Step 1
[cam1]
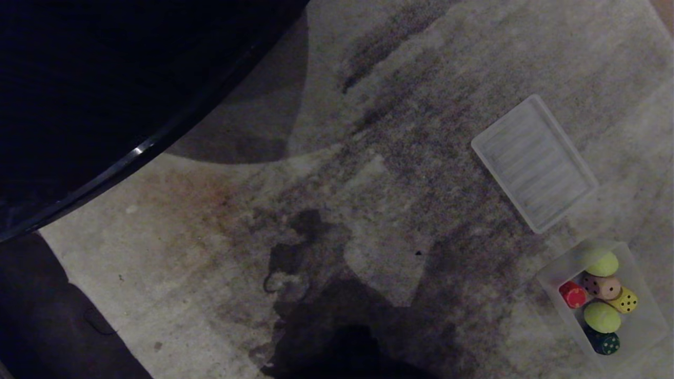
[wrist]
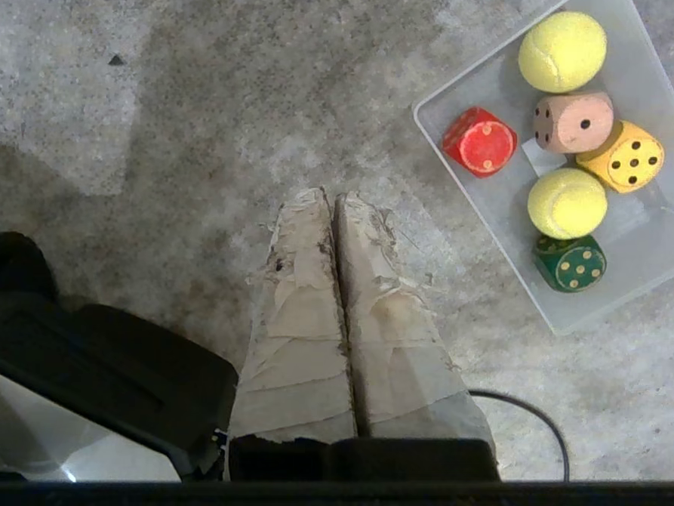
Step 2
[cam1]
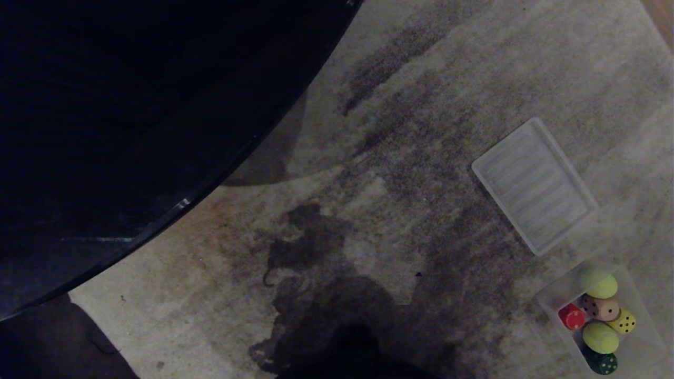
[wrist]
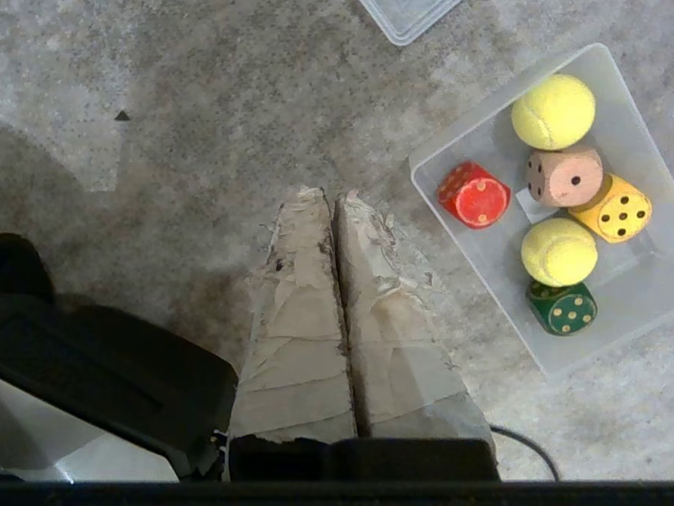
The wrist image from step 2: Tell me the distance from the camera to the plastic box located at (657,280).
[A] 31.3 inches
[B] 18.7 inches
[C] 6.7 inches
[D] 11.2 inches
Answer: [B]
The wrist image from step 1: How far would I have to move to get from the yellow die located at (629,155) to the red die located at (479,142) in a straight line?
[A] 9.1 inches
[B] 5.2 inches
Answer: [B]
